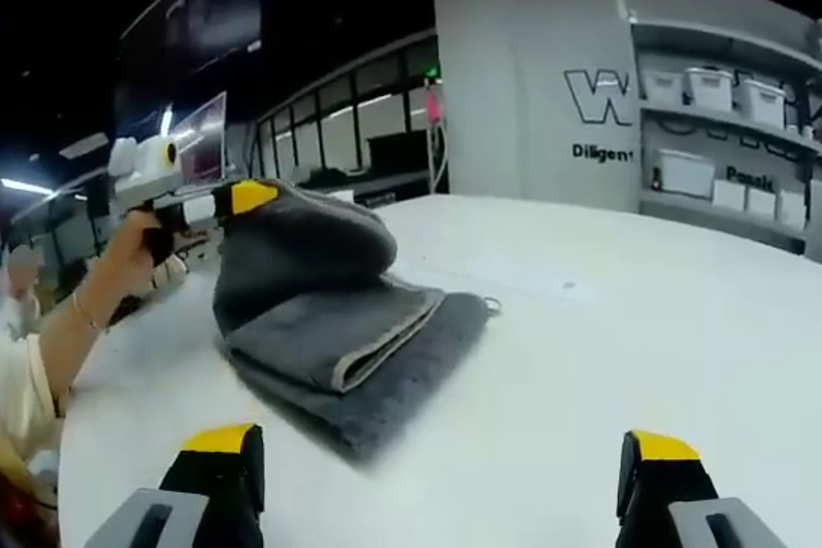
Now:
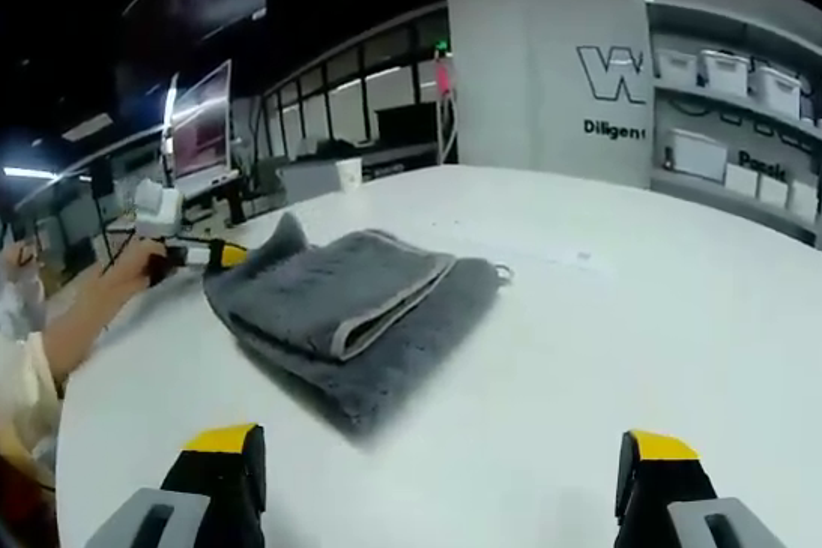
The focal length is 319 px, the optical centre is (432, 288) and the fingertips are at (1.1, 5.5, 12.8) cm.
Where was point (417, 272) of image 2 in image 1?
[408, 308]
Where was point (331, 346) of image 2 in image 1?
[331, 379]
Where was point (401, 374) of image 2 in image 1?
[398, 404]
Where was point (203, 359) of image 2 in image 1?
[206, 390]
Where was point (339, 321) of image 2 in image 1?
[338, 355]
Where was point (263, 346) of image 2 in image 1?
[265, 378]
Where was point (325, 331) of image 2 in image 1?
[325, 365]
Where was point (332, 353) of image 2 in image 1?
[333, 386]
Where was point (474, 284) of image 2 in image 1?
[463, 318]
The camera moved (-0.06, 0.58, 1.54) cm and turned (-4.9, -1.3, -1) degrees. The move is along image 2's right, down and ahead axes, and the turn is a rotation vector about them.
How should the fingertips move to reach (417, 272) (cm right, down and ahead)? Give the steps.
In image 1: (408, 308)
Lens distortion: small
With the camera's turn undone = (408, 308) rotated by (4.9, 1.3, 1) degrees = (415, 280)
Shift in y = 280 - 272 = 8 px, too small to triangulate
Estimated depth ≈ 25.2 cm
Right of the camera = (x - centre x) * depth / focal length = (417 - 432) * 25.2 / 319 = -1.2 cm
Down from the camera = (y - centre y) * depth / focal length = (272 - 288) * 25.2 / 319 = -1.3 cm
From the fingertips = (right, down, depth) - fingertips = (-1.2, -1.3, 25.2) - (1.1, 5.5, 12.8) = (-2.3, -6.8, 12.4) cm
Is that point where the fingertips would close? no
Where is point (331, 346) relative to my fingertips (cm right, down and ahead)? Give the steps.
In image 1: (331, 379)
Lens distortion: too large to triangulate
Estimated depth ≈ 16.6 cm
Right of the camera ≈ -5.5 cm
Down from the camera ≈ 3.1 cm
From the fingertips = (right, down, depth) - fingertips = (-5.5, 3.1, 16.6) - (1.1, 5.5, 12.8) = (-6.6, -2.4, 3.8) cm
Is that point where the fingertips would close? no
